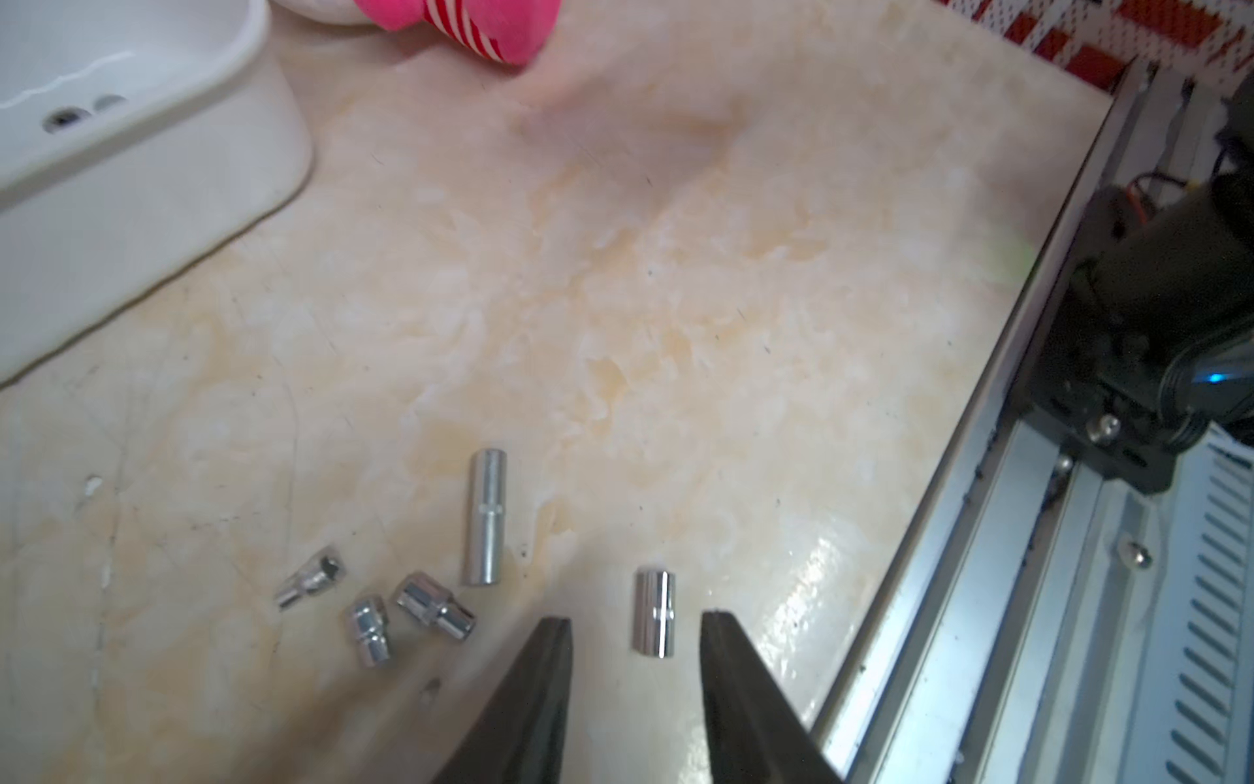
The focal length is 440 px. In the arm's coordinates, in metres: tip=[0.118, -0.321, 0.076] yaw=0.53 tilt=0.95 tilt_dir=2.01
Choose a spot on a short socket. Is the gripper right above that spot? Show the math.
Short socket: at (654, 615)
Going straight down, the gripper lands at: (610, 633)
Gap right in the image ≈ 0.015 m
Gap up in the image ≈ 0.006 m
Image right, in the arm's axes = (cos(yaw), sin(yaw)) = (cos(0.53), sin(0.53)) = (0.863, 0.506)
Image up, in the arm's axes = (-sin(yaw), cos(yaw)) = (-0.506, 0.863)
Move = gap right × image right + gap up × image up = 0.015 × (0.863, 0.506) + 0.006 × (-0.506, 0.863) = (0.010, 0.013) m
Target = tip + move = (0.118, -0.321) + (0.010, 0.013) = (0.128, -0.308) m
Length of the move = √(0.010² + 0.013²) = 0.016 m
Lined up (within 0.02 m)? 0.016 < 0.02, so yes
